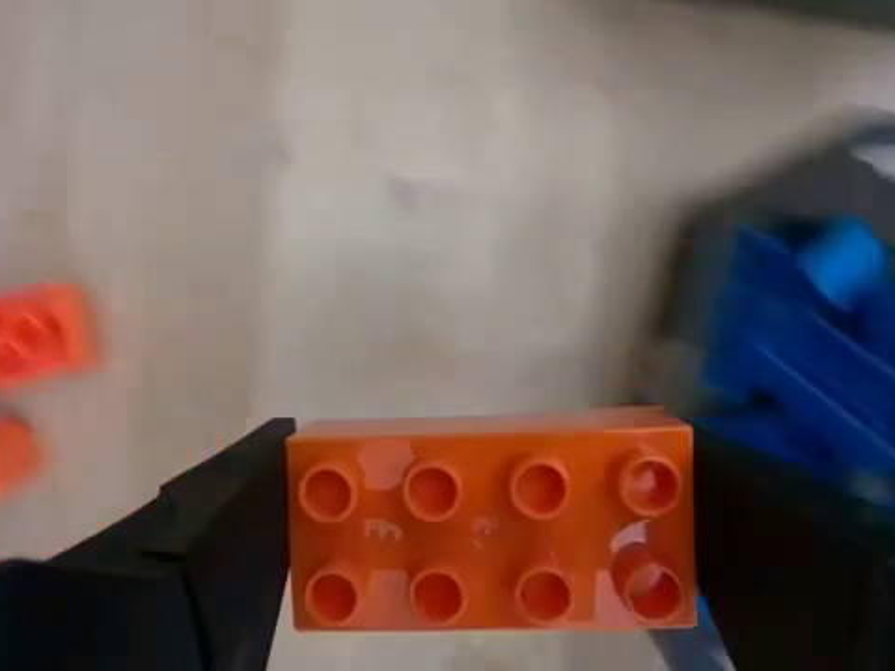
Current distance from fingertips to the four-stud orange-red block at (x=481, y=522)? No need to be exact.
Estimated at 2 cm.
